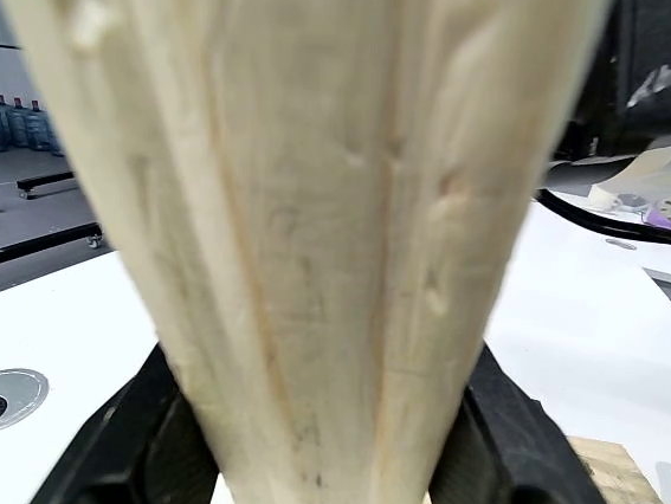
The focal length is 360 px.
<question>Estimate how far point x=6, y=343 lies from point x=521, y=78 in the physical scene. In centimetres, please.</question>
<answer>34.8 cm</answer>
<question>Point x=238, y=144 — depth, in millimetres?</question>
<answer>40 mm</answer>
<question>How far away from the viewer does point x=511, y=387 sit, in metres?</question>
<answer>0.059 m</answer>
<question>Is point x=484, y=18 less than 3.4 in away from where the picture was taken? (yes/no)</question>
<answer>yes</answer>
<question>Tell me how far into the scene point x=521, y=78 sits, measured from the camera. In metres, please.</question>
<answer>0.037 m</answer>
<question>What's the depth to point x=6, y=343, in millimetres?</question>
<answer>254 mm</answer>
